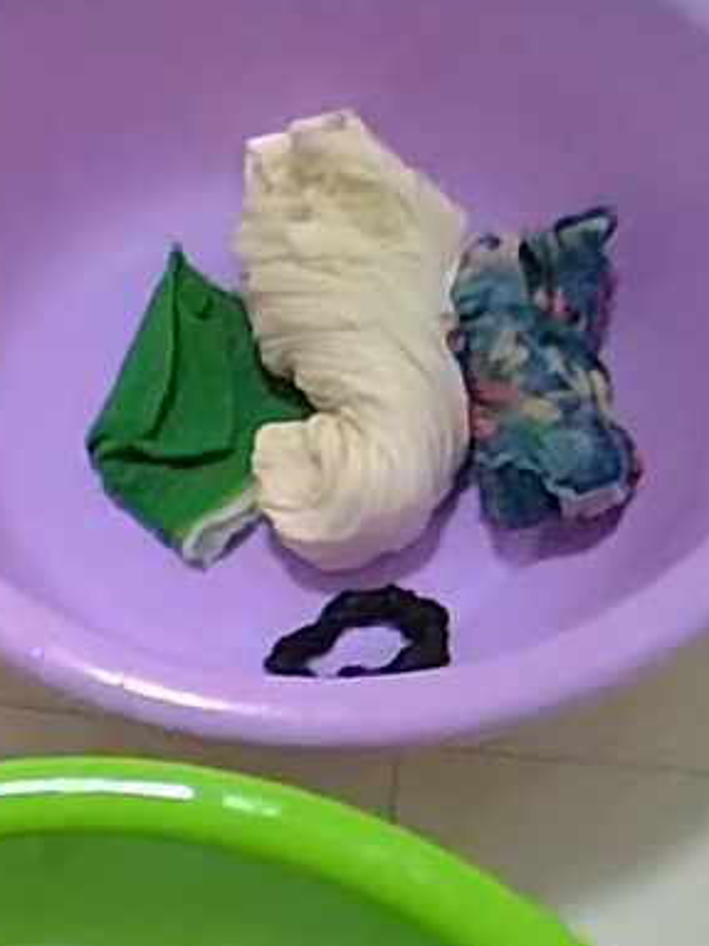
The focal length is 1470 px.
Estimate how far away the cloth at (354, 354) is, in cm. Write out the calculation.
Endpoints: (342, 110), (357, 569)
Real size: about 21.7 cm
Size in pixels = sqrt((357 - 342)^2 + (569 - 110)^2) = 459 px
Depth = focal length * real size / size in pixels = 1470 * 21.7 / 459 = 69.5 cm
